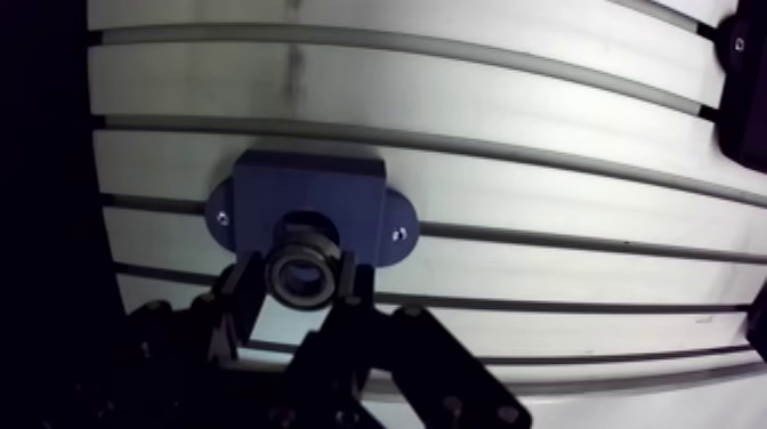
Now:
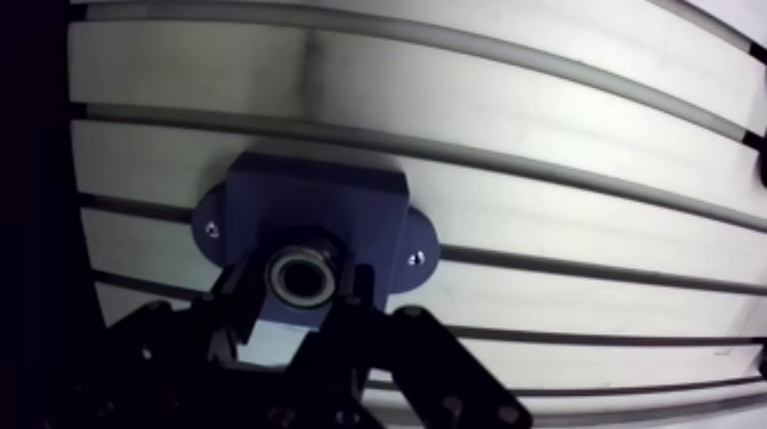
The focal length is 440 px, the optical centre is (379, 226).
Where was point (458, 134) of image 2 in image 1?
[426, 124]
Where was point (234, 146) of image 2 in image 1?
[238, 146]
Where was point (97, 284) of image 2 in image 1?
[118, 275]
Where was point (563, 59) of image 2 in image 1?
[516, 53]
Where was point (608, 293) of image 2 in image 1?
[580, 262]
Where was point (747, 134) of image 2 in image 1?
[702, 107]
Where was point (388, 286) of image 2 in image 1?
[375, 260]
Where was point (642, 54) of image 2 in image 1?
[589, 42]
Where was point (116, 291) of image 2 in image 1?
[136, 281]
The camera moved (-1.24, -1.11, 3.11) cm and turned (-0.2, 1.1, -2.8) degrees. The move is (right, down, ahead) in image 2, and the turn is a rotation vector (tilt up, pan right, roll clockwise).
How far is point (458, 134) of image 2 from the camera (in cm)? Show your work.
In image 1: (426, 124)
Lens distortion: small
Without the rotation = (426, 124) rotated by (0.2, -1.1, 2.8) degrees = (422, 125)
Disparity in x = 422 - 458 = -36 px
Pixels from centre = 422 - 379 = 43 px
Depth = (focal length * move right - pixels from centre * move ahead) / disparity = (440 * (-1.24) - 43 * 3.11) / (-36) = (-545.6 - 133.73) / (-36) = -679.33 / (-36) = 18.9 cm
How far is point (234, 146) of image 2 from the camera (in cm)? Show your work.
In image 1: (238, 146)
Lens distortion: small
Without the rotation = (238, 146) rotated by (0.2, -1.1, 2.8) degrees = (233, 137)
Disparity in y = 137 - 146 = -9 px, too small to triangulate
Depth by eye: about 19.0 cm
